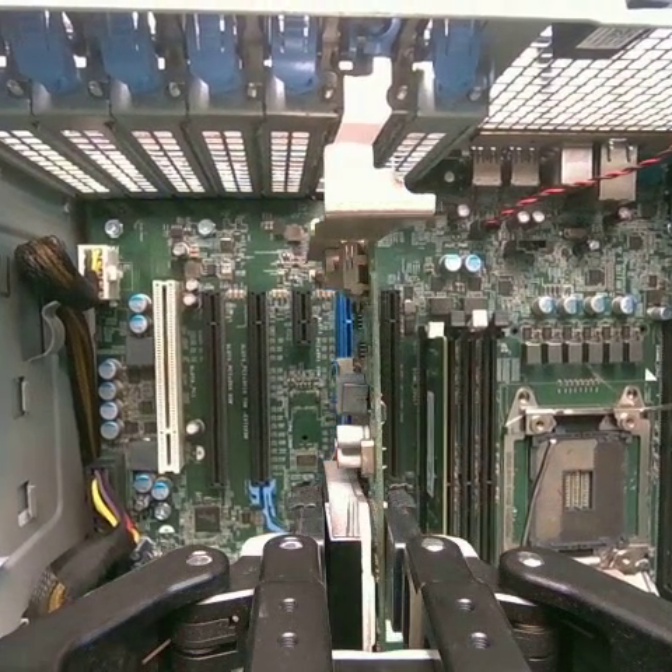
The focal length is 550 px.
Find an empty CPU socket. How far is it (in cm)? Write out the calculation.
Pixel: (574, 489)
Endpoints: (583, 434), (583, 548)
Size in pixels = 548 - 434 = 114 px
Real size ≈ 5.7 cm
Depth = focal length * real size / size in pixels = 550 * 5.7 / 114 = 27.5 cm
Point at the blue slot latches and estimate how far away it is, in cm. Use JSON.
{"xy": [214, 56], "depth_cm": 13.3}
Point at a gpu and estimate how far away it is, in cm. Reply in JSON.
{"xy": [349, 483], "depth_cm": 15.0}
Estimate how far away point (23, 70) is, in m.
0.132
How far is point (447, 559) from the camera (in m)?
0.105
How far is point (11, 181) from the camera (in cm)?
19.0
